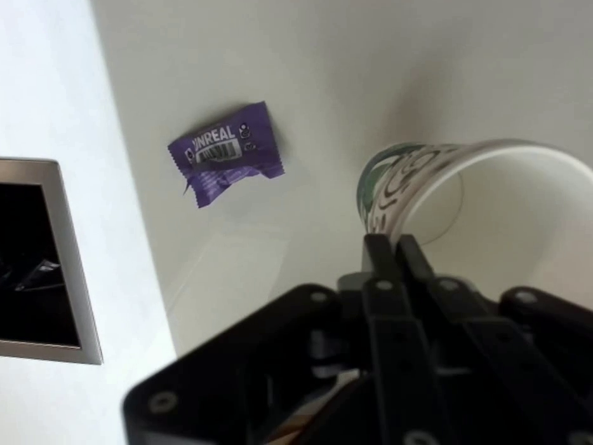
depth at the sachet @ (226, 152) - 30.0 cm
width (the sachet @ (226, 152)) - 4.2 cm
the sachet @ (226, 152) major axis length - 6.9 cm
